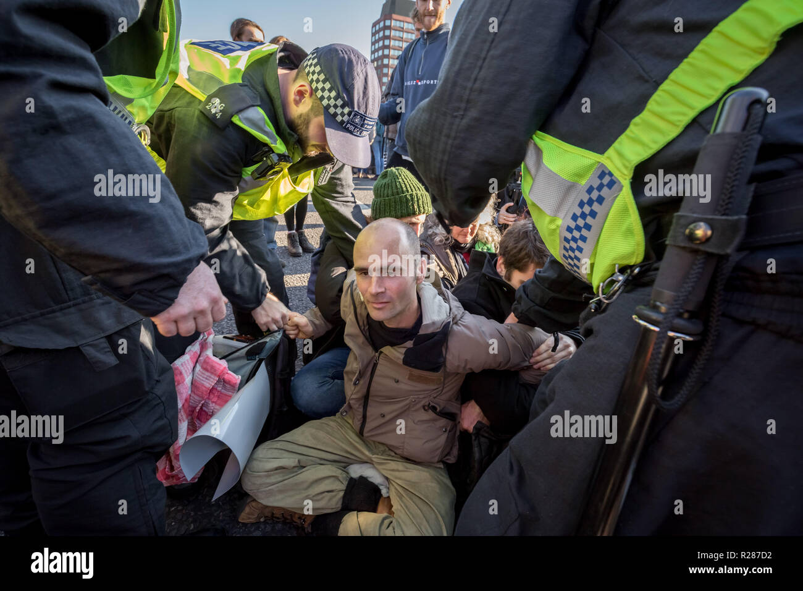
I need to know which of the pink striped cloth and the police baton is farther from the camera. the pink striped cloth
What is the distance between the pink striped cloth at (x=196, y=400) and the police baton at (x=680, y=297), measured point to point? 1108 millimeters
